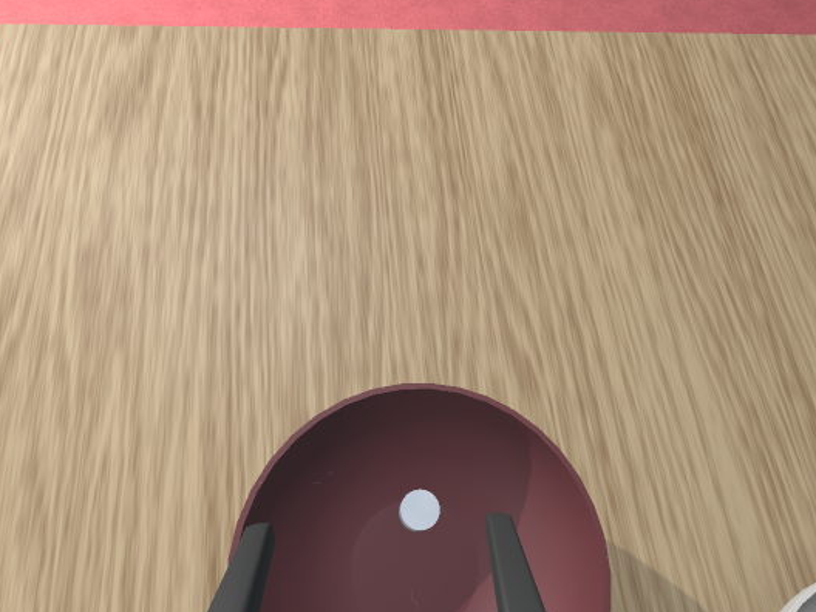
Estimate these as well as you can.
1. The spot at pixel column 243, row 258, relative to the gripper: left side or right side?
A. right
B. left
B.
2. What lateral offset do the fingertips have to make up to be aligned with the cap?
Right by 1.0 cm.
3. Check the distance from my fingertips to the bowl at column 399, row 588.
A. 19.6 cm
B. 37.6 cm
A.
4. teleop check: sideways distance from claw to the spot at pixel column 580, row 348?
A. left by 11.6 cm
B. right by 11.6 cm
B.
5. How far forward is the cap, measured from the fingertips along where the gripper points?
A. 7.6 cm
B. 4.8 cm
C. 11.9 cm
C.
